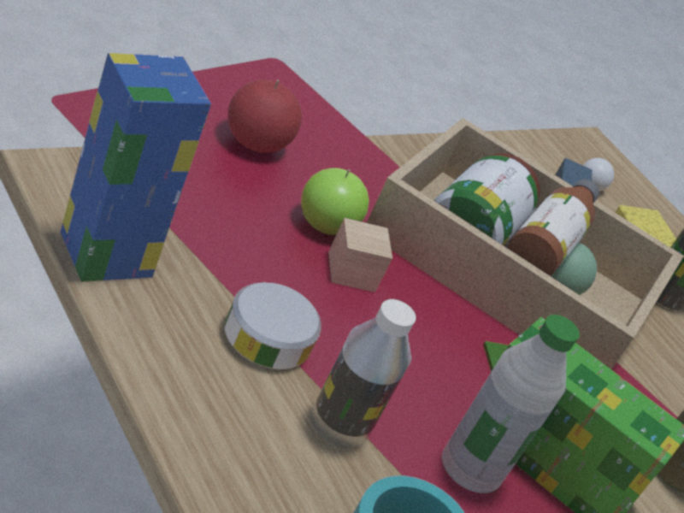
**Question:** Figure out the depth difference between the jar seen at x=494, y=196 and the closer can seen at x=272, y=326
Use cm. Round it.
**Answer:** about 19 cm

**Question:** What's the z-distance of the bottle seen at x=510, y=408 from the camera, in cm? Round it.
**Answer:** about 96 cm

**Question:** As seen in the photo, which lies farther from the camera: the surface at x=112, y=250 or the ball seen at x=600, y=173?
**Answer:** the ball seen at x=600, y=173

